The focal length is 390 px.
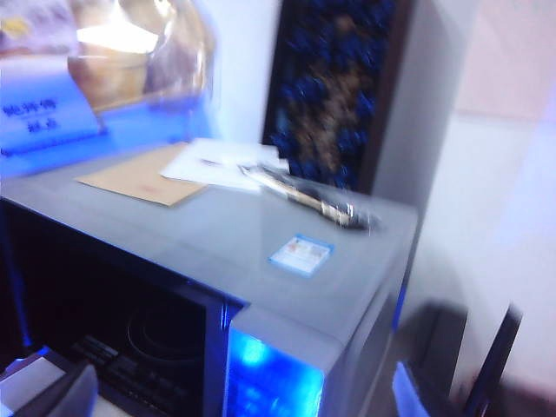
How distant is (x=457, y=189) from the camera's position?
589 millimetres

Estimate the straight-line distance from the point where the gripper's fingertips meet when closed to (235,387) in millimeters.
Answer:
243

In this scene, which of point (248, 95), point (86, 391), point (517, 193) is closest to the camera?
point (86, 391)

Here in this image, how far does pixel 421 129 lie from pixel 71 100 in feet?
2.324

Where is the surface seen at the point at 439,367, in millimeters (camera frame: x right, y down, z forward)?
(209, 215, 531)

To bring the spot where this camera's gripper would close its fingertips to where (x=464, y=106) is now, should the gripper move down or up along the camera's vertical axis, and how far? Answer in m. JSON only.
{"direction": "up", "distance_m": 0.176}

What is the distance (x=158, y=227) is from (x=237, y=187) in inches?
5.59

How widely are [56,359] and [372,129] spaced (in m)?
0.577

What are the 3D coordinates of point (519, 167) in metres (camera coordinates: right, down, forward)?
(0.322, -0.055, 0.543)

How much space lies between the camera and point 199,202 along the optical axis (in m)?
0.479

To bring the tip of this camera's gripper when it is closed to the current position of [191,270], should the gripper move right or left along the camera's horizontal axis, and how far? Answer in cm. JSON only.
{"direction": "left", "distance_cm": 7.3}

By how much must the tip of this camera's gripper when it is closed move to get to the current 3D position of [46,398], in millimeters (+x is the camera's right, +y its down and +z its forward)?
(-39, 2, -15)

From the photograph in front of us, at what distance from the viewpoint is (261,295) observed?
0.328 metres

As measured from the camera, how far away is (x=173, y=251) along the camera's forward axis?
0.377 metres

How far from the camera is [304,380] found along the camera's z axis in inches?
10.78

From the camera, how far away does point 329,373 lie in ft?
0.883

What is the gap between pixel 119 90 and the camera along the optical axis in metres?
0.166

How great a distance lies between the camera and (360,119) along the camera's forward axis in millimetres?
699

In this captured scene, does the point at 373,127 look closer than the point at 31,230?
No

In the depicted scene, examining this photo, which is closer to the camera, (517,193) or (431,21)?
(517,193)

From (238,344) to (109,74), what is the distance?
0.209 metres

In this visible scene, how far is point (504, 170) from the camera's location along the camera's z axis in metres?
0.552

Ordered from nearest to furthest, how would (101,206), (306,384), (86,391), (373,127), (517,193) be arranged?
(86,391) → (306,384) → (101,206) → (517,193) → (373,127)

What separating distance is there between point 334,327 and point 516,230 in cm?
40.5

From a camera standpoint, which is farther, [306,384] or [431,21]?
[431,21]

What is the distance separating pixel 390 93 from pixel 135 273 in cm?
51.6

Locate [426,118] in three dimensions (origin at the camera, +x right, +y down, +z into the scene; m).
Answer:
(0.273, -0.168, 0.752)
